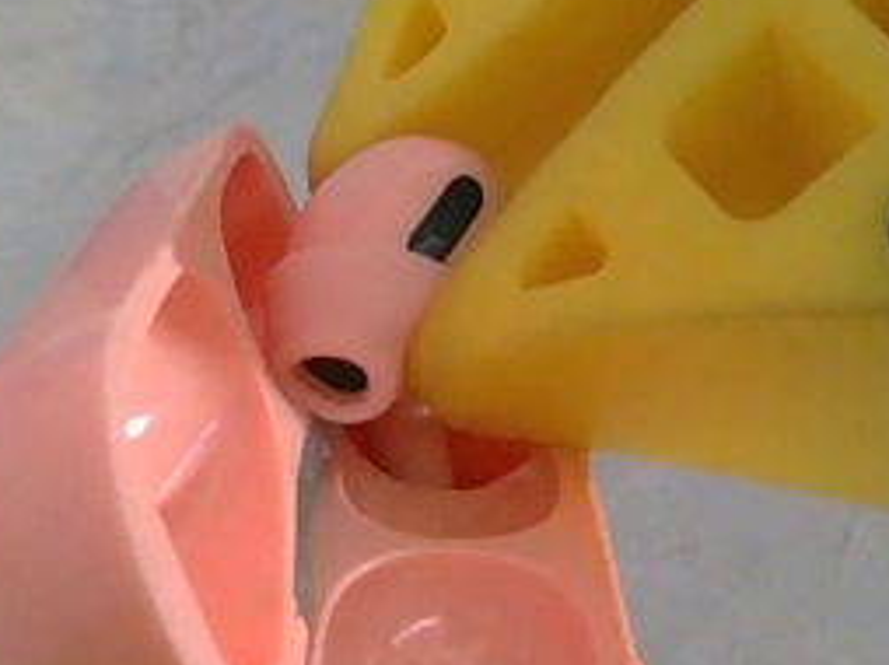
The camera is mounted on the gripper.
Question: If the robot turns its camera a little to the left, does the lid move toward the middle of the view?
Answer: yes

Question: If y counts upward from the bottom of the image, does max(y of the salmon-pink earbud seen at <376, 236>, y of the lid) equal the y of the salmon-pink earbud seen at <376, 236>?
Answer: yes

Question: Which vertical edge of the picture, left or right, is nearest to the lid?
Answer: left

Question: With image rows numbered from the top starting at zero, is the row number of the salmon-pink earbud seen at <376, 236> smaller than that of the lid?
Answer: yes

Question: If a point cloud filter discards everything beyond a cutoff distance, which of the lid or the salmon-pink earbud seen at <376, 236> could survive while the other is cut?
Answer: the lid

